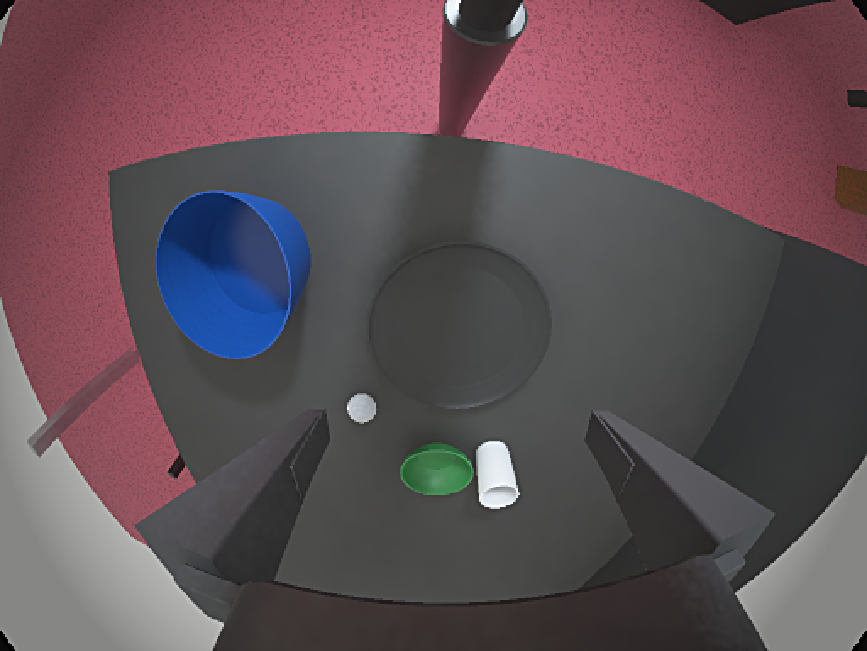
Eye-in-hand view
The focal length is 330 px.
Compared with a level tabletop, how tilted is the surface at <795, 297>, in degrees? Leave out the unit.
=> 90
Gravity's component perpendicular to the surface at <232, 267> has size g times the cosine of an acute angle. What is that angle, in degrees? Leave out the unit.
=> 0
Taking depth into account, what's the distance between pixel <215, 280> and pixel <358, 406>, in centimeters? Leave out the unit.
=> 26
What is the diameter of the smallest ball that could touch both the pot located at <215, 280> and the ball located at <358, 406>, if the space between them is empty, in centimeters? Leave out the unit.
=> 14
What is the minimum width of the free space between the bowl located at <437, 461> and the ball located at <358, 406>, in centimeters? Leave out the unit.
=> 8
